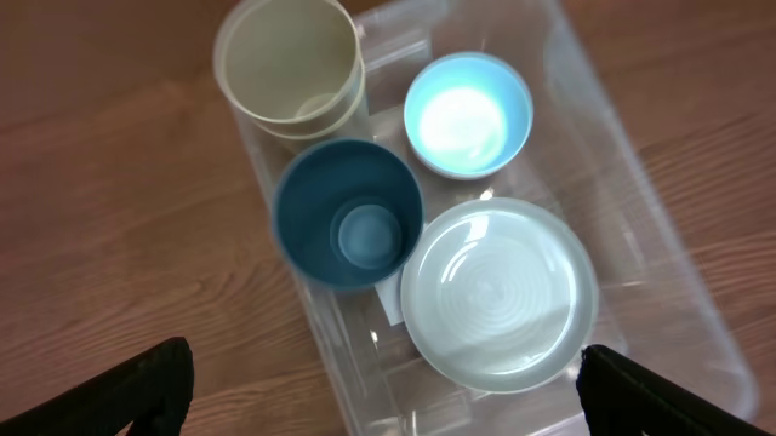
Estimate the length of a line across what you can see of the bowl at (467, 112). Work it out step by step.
Physical size: about 12.2 cm
Edges: (404, 116), (532, 116)
Apparent size = 532 - 404 = 128 px
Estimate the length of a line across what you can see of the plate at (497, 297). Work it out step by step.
Physical size: about 19.0 cm
Edges: (453, 382), (547, 211)
Apparent size = sqrt((547 - 453)^2 + (382 - 211)^2) = 195 px
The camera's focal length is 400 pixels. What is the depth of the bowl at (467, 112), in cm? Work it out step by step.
Distance from the camera = focal length * physical size / apparent size = 400 * 12.2 / 128 = 38.1 cm
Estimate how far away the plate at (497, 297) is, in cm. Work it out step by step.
Distance from the camera = focal length * physical size / apparent size = 400 * 19.0 / 195 = 39.0 cm
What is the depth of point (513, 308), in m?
0.398
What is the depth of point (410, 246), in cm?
25.2
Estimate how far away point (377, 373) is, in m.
0.414
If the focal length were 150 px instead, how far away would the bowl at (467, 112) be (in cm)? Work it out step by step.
Distance from the camera = focal length * physical size / apparent size = 150 * 12.2 / 128 = 14.3 cm
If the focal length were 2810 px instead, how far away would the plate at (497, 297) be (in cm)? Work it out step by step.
Distance from the camera = focal length * physical size / apparent size = 2810 * 19.0 / 195 = 273.8 cm
